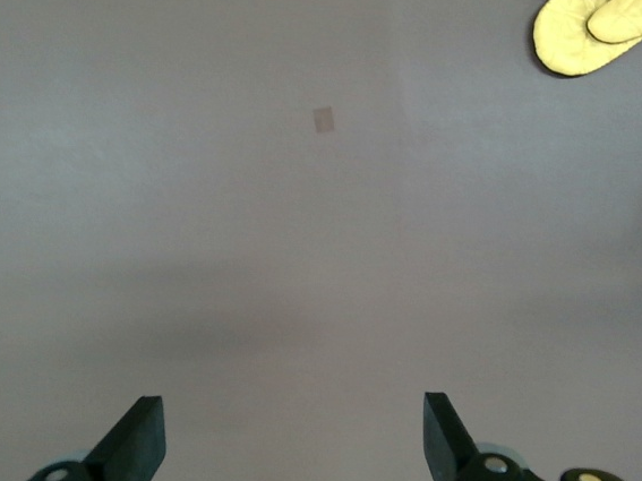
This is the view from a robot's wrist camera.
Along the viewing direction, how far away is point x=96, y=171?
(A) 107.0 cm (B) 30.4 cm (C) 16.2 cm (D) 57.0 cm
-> D
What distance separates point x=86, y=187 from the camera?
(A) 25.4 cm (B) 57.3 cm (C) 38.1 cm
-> B
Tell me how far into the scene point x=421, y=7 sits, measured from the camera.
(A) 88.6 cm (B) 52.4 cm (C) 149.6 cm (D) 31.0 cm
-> B
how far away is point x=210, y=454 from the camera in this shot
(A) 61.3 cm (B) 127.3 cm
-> A
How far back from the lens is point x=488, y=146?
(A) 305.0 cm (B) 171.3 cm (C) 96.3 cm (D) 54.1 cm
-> D
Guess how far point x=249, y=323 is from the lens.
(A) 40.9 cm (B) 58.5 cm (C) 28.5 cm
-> B
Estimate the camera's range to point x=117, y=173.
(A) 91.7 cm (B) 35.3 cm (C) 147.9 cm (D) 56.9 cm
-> D
